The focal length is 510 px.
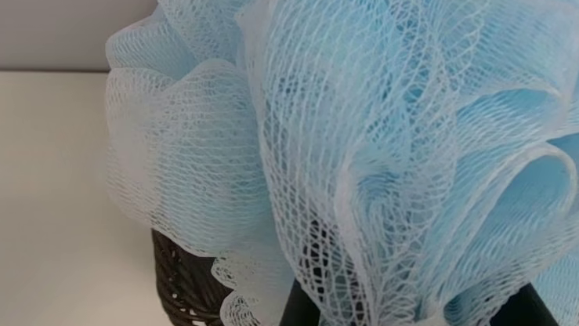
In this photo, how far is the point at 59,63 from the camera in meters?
0.399

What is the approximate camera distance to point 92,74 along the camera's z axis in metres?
0.409

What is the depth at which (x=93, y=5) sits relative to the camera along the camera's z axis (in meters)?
0.331

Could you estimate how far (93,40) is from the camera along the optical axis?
0.368 meters

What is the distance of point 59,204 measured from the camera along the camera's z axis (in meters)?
0.374

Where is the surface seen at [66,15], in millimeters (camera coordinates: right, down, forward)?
(-137, -91, 343)

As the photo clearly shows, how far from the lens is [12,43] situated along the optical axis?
37.4cm

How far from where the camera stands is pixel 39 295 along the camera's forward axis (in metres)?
0.352

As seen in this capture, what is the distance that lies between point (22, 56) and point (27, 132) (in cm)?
5.4

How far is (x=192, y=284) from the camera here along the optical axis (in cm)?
25.0

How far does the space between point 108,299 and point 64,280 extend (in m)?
0.033

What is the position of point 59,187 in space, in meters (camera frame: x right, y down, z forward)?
(-0.160, 0.018, 0.379)

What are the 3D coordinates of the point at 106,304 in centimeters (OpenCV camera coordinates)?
(-12.1, 9.6, 35.0)

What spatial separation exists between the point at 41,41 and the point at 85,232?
132 mm

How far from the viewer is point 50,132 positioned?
15.51 inches
